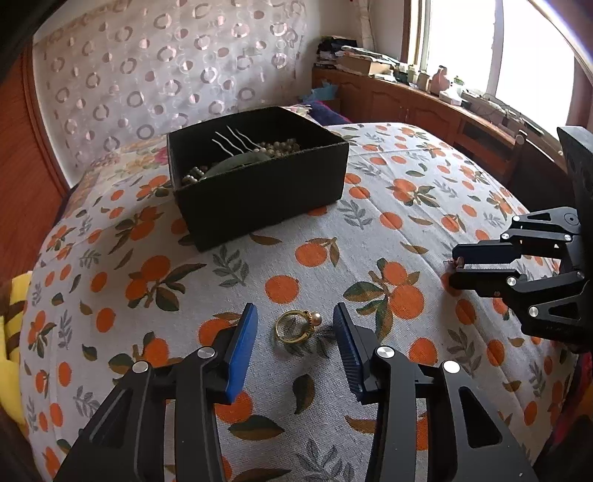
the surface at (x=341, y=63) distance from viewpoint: 1394 mm
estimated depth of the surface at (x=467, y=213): 194 mm
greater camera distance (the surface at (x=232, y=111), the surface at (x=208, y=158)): the surface at (x=232, y=111)
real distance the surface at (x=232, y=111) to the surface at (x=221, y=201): 2061 mm
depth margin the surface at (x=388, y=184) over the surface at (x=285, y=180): 67 mm
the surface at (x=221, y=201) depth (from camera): 136 mm
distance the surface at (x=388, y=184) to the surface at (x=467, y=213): 96 mm
